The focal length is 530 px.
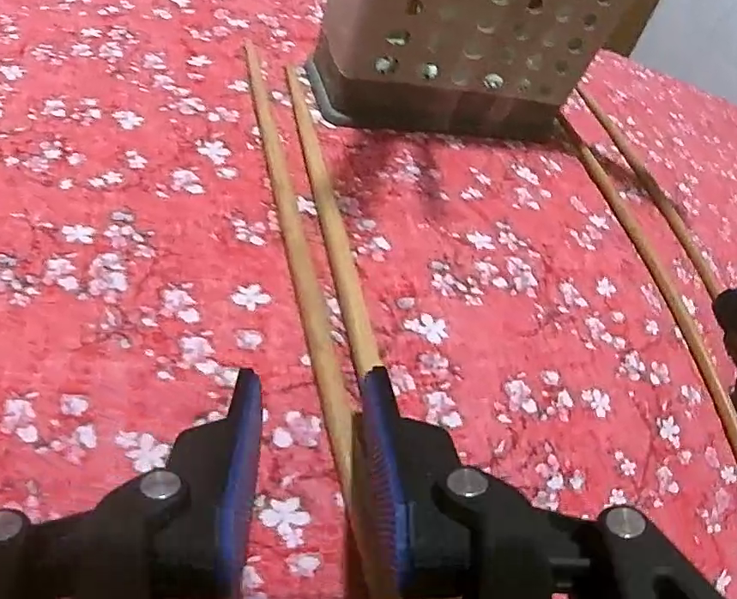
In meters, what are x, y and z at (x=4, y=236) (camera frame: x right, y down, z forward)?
(-0.114, -0.018, 0.137)

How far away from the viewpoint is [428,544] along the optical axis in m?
0.073

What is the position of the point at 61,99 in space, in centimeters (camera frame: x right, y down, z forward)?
(-12.5, -8.1, 17.9)

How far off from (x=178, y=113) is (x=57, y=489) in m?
0.151

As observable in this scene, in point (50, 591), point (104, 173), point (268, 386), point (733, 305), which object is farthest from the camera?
point (733, 305)

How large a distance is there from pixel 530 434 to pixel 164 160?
0.157 m

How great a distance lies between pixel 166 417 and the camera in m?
0.126

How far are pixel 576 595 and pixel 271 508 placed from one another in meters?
0.076

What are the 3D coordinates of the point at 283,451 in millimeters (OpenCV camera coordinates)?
(-21, 40, 131)

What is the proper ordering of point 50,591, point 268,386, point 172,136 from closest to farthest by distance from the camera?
point 50,591 → point 268,386 → point 172,136

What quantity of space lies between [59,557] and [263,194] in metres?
0.141

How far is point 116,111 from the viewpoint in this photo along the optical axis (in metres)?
0.184

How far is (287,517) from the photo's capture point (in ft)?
0.399

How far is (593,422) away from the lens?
166 millimetres

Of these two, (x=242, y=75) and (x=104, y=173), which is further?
(x=242, y=75)

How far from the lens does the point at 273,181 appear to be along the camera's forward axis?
0.603 ft

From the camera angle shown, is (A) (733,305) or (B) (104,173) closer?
(B) (104,173)

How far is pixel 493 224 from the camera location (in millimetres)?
208

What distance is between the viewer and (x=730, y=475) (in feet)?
0.560

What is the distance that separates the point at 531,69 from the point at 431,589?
221mm

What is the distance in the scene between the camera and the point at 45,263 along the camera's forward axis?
138 mm

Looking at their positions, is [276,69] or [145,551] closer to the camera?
[145,551]
